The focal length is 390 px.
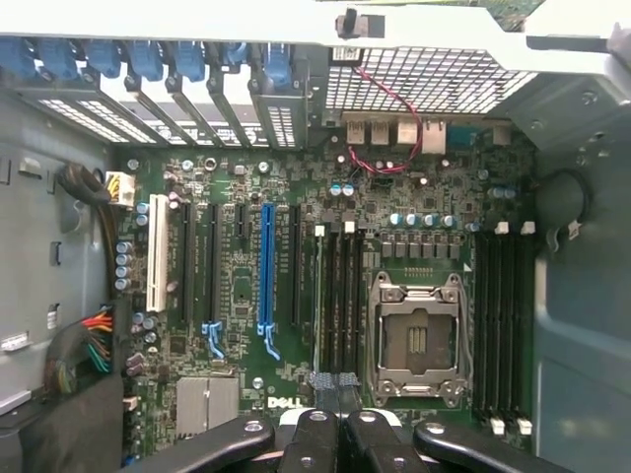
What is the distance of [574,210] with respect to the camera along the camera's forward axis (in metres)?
0.261

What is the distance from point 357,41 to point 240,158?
0.167 m

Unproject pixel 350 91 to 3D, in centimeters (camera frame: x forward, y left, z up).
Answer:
(23.6, -2.2, 9.2)

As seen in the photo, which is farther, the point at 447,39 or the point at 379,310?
the point at 379,310

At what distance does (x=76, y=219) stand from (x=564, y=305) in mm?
339

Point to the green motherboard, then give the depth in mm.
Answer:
[296, 296], 294 mm

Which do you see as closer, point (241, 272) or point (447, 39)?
point (447, 39)

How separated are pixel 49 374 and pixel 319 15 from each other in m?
0.242

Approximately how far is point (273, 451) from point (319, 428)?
0.039ft

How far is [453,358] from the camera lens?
0.299m

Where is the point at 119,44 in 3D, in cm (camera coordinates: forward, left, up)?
(18.3, 9.3, 9.4)

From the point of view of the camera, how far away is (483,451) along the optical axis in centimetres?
8.3

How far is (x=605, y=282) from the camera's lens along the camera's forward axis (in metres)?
0.234

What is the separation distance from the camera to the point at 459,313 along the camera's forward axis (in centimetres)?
29.9

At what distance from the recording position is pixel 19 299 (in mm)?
210

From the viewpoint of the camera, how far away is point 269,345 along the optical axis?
0.935 ft

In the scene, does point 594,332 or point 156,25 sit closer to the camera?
point 156,25

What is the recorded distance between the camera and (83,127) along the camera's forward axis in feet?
0.820
